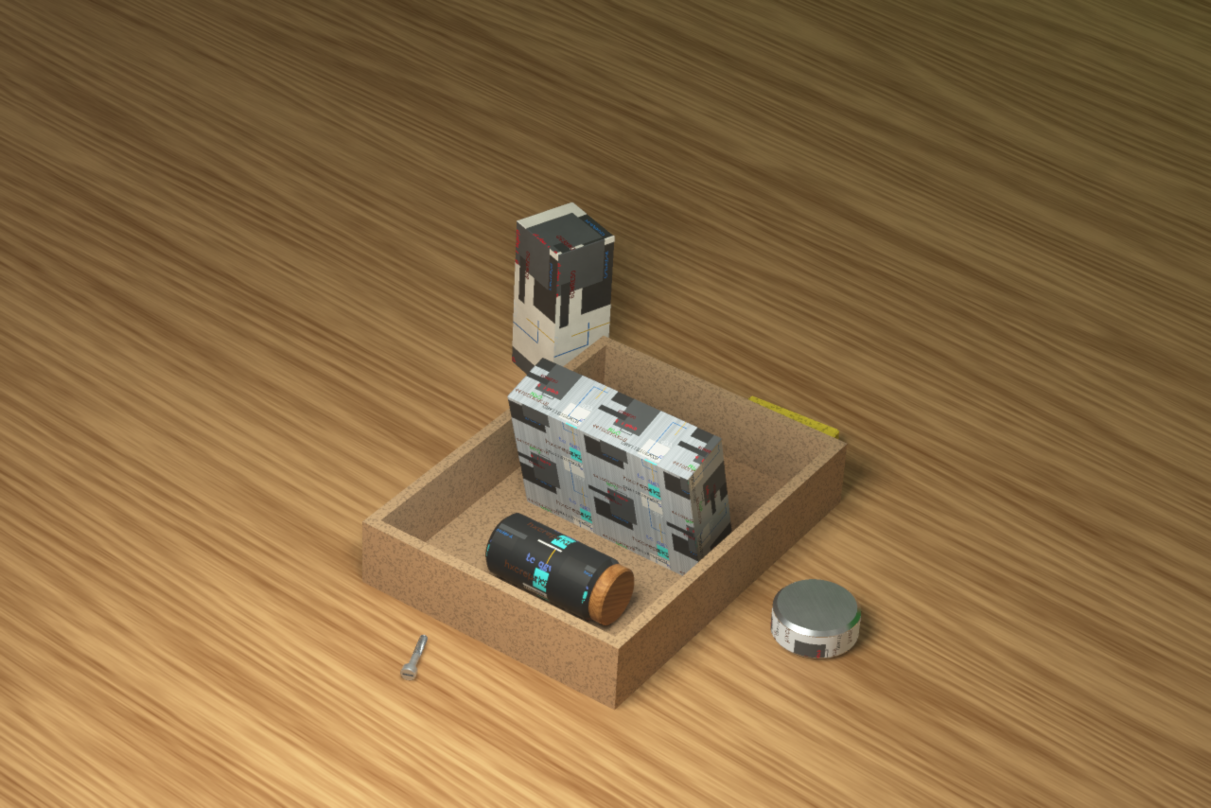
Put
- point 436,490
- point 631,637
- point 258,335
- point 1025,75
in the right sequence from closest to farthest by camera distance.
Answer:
point 631,637 < point 436,490 < point 258,335 < point 1025,75

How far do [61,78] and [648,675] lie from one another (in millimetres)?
1276

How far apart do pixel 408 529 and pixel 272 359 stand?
36.8cm

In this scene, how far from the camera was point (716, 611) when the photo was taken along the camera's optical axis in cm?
295.1

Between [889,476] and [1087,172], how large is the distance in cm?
67.4

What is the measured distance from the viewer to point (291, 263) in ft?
11.20

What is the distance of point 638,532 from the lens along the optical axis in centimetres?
299.1

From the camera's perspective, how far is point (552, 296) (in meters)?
3.16

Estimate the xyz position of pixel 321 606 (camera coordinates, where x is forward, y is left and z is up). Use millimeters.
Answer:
(2940, 274, -194)

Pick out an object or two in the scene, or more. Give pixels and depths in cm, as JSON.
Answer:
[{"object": "box", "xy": [620, 467], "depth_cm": 292.9}]

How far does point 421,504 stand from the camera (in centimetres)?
298.6

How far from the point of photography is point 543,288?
3173 mm

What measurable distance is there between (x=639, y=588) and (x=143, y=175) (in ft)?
3.02

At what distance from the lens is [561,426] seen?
115.79 inches

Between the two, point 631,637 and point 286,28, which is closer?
point 631,637

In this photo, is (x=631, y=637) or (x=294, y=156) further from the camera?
(x=294, y=156)

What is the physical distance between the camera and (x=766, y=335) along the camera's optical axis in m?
3.34

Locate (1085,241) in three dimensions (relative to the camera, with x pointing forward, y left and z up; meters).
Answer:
(3.526, -0.554, 0.187)
